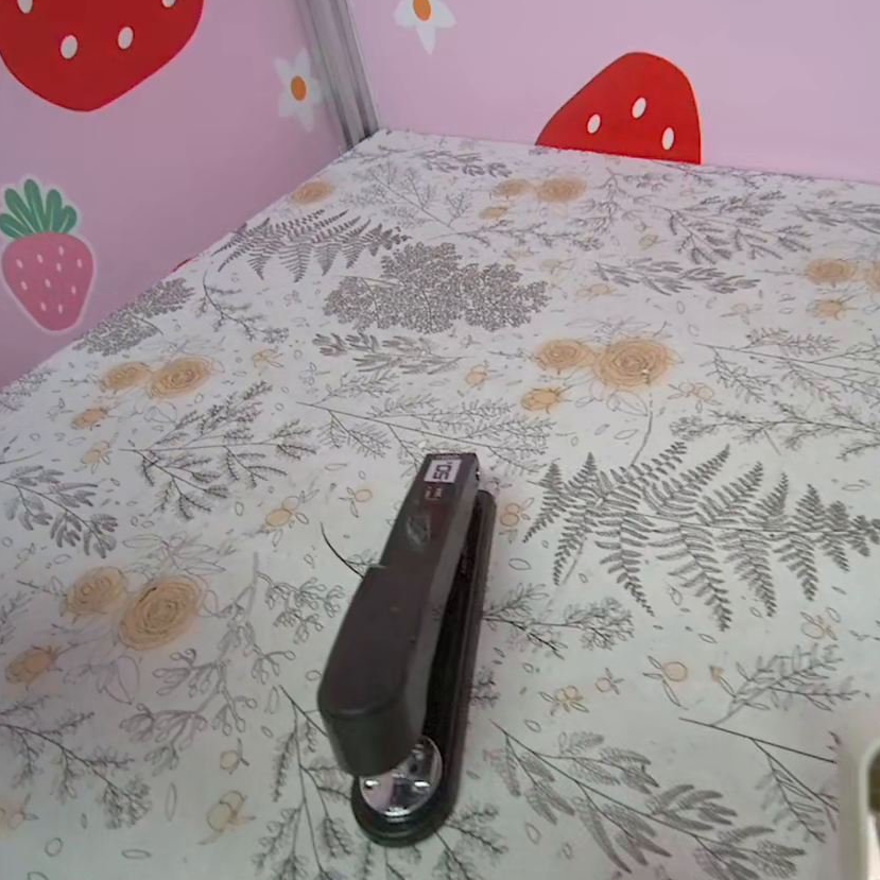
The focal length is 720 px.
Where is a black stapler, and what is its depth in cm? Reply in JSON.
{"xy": [400, 666], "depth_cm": 21.5}
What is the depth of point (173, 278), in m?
0.534
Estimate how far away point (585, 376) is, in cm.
39.8
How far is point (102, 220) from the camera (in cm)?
55.4
